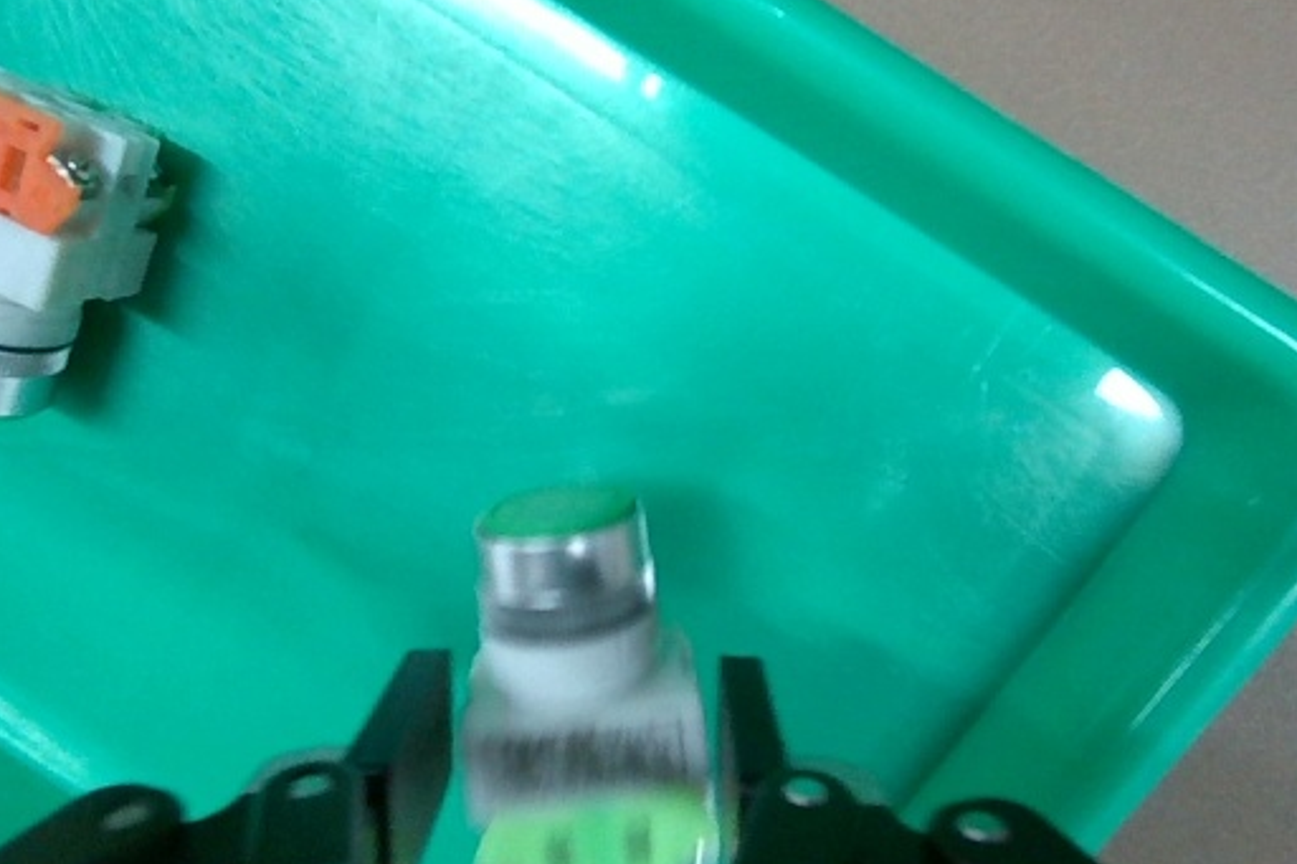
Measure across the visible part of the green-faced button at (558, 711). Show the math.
True span ≈ 3.5 cm
Edges: (461, 723), (700, 694)
Apparent span = √((700 - 461)² + (723 - 694)²) = 241 px
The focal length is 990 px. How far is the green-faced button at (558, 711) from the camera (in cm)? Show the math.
Depth = focal length · true span / apparent span = 990 · 3.5 / 241 = 14.4 cm
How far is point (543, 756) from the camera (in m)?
0.137
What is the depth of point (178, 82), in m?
0.197
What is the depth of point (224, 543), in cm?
21.5
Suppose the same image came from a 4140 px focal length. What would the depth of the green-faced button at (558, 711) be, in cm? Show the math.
Depth = focal length · true span / apparent span = 4140 · 3.5 / 241 = 60.1 cm
